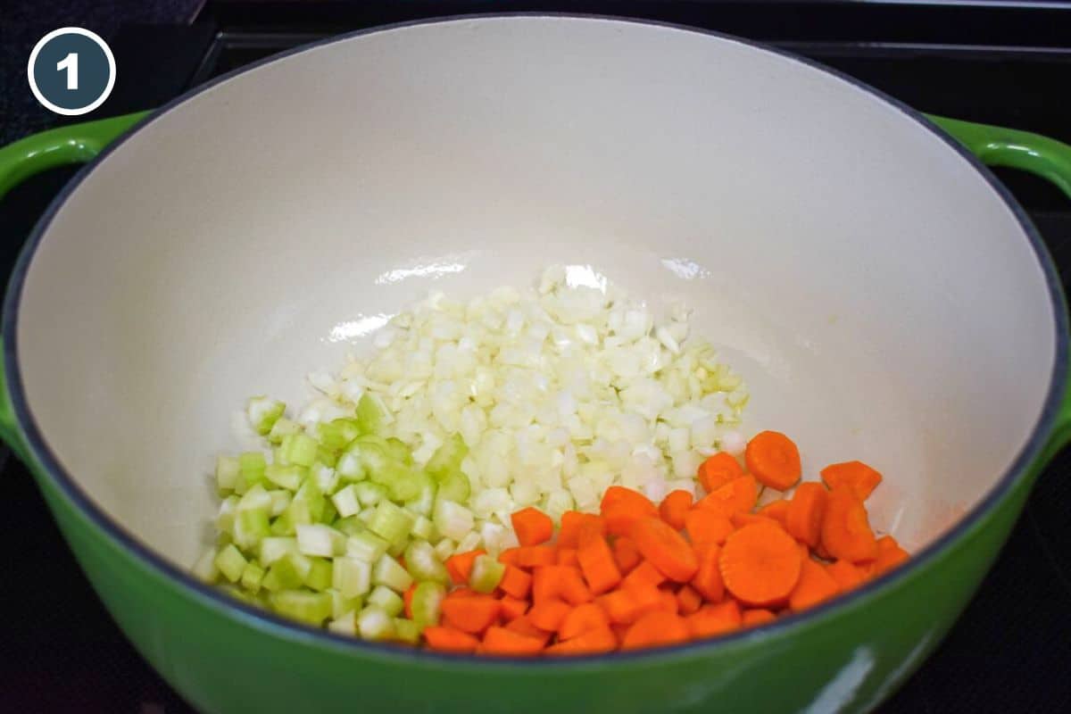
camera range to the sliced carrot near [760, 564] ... 18.5 inches
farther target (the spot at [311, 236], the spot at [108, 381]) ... the spot at [311, 236]
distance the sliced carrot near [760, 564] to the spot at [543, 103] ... 7.2 inches
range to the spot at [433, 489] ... 20.0 inches
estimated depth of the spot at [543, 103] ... 22.0 inches
